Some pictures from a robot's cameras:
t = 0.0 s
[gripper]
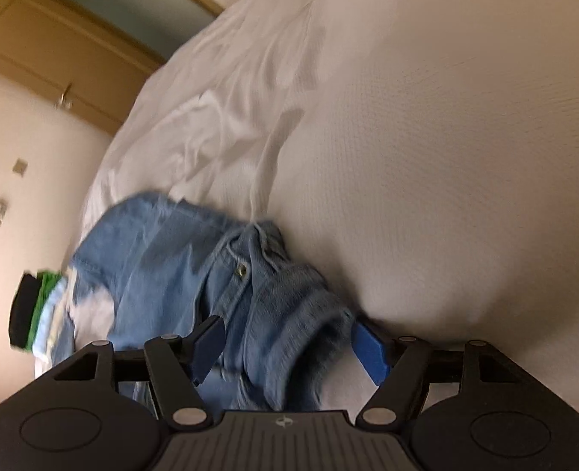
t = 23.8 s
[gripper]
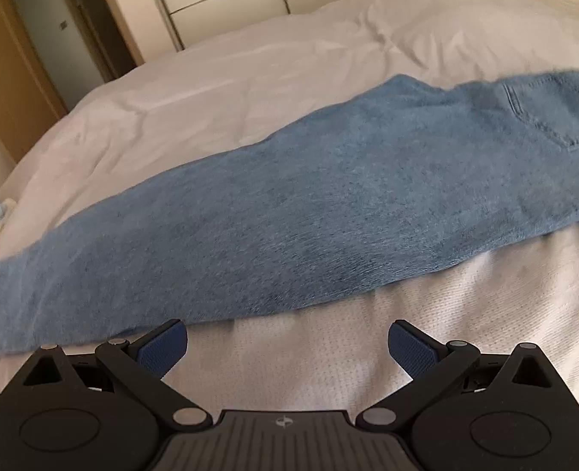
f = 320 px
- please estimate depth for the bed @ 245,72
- 0.63 m.
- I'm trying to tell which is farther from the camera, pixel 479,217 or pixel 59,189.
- Pixel 59,189 is deeper.
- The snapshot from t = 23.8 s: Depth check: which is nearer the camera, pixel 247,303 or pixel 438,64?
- Pixel 247,303, by the look of it.
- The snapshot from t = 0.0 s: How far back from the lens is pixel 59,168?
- I'd say 1.65 m.
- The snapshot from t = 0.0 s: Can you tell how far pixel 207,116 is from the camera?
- I'd say 0.48 m.
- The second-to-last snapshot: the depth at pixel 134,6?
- 2.44 m or so.
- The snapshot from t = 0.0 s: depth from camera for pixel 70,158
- About 1.71 m.
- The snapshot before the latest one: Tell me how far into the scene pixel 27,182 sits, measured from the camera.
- 1.49 m, roughly.
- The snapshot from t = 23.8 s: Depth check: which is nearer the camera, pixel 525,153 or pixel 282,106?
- Pixel 525,153 is in front.
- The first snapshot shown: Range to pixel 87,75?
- Close to 1.69 m.
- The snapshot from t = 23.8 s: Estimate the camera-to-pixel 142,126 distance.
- 0.58 m or so.
